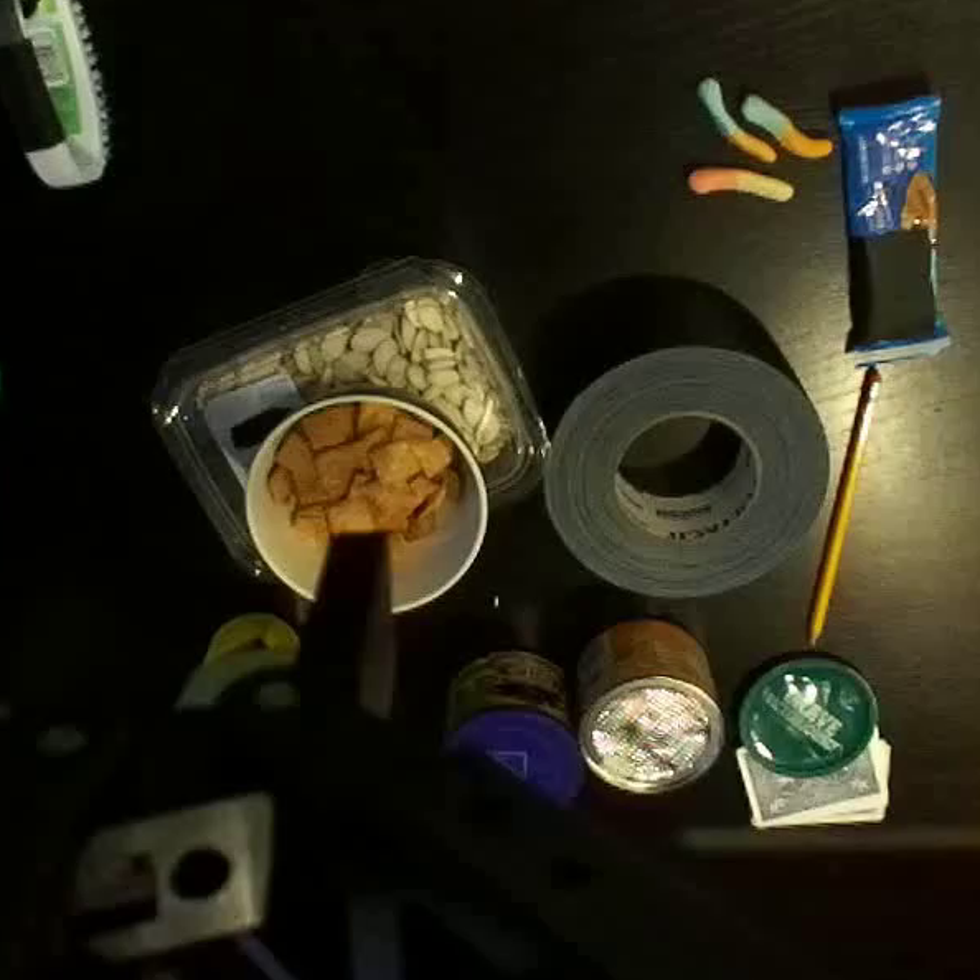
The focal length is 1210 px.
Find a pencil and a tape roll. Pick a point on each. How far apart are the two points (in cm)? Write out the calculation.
Pencil: at (842, 525), depth ≈ 71.7 cm
Tape roll: at (601, 475), depth ≈ 66.9 cm
Offset in the image plane ≈ 15.0 cm
Depth offset = 71.7 - 66.9 = 4.8 cm
Straight-line distance = √(offset in the image plane² + depth offset²) = √(15.0² + 4.8²) = 15.7 cm
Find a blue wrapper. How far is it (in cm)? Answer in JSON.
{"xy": [890, 174], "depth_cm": 62.0}
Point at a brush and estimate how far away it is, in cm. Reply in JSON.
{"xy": [86, 137], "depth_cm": 59.2}
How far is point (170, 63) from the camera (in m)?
0.607
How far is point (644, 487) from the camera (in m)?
0.709
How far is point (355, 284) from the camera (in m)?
0.644
